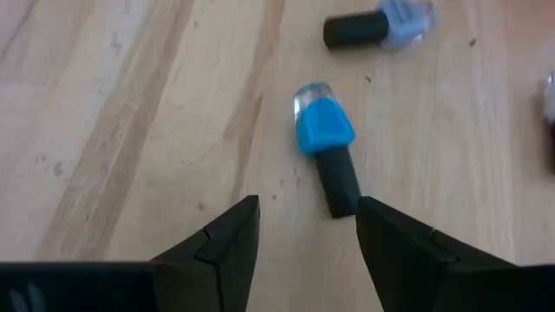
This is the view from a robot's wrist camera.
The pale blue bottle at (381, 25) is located 10.4 centimetres from the end effector's fingertips.
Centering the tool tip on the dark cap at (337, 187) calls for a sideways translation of 1.5 centimetres to the right.
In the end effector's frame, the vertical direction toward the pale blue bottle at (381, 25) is up.
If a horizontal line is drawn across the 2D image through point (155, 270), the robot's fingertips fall above it.
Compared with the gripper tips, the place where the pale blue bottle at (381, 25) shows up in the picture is higher.
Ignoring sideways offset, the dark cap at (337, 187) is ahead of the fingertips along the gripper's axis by 1.5 centimetres.
